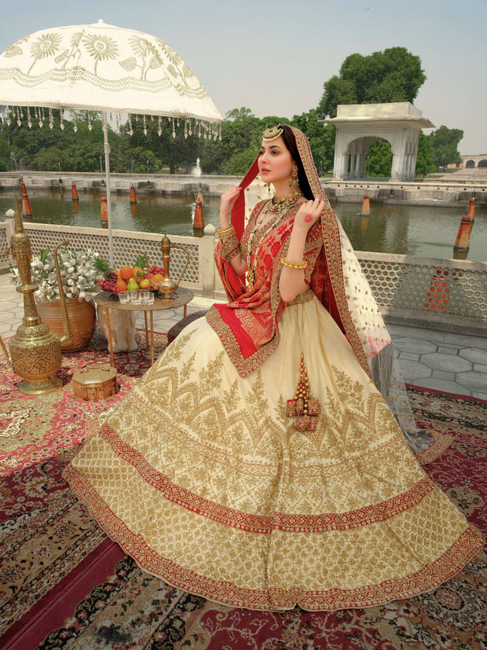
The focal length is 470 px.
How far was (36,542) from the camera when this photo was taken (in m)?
2.41

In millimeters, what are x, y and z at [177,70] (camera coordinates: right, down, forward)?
(-624, -2393, 4395)

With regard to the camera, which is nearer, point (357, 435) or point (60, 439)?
point (357, 435)

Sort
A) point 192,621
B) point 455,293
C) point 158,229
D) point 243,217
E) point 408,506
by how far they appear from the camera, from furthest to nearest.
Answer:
1. point 158,229
2. point 455,293
3. point 243,217
4. point 408,506
5. point 192,621

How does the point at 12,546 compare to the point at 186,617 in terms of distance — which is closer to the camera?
the point at 186,617

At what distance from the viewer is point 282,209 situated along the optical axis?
2.66 m

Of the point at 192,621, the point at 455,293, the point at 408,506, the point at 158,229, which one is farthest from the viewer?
the point at 158,229

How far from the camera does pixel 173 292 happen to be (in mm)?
4523

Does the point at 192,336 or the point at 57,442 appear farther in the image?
the point at 57,442

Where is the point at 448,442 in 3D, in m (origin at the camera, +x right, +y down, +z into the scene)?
(1.48, 0.85, 3.37)

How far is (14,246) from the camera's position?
373 cm

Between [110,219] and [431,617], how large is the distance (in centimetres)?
562

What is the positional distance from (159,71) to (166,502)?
3.66 meters

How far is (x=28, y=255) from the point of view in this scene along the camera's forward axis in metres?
3.81

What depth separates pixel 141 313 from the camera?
638 centimetres

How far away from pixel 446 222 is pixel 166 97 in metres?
19.8

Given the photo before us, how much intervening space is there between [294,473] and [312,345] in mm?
685

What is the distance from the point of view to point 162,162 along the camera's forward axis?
173 ft

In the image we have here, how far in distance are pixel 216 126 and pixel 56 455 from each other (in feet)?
11.5

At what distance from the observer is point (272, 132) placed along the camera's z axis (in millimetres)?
2490

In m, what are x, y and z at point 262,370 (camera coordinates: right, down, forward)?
(0.10, 0.24, 2.50)

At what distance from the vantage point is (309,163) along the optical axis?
96.4 inches

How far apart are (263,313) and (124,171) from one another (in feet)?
163
